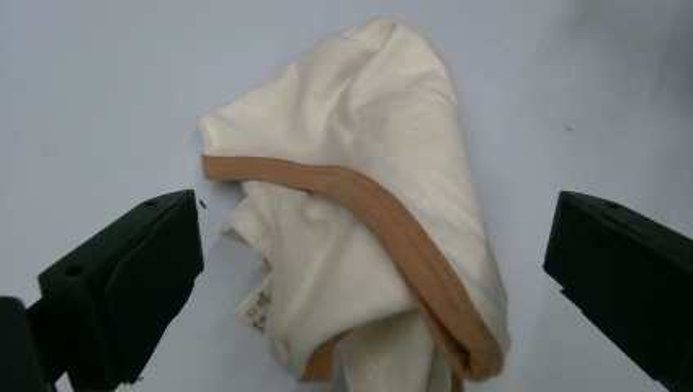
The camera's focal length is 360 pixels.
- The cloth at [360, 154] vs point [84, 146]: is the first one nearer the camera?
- yes
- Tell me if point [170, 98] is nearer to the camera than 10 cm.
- no
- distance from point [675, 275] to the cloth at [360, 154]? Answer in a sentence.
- The vector from point [675, 275] to the cloth at [360, 154] has a length of 8.4 cm.
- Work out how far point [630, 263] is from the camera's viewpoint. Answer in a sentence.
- Point [630, 263] is at a depth of 6.7 cm.
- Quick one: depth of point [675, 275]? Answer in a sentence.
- The camera is separated from point [675, 275] by 5.9 cm.
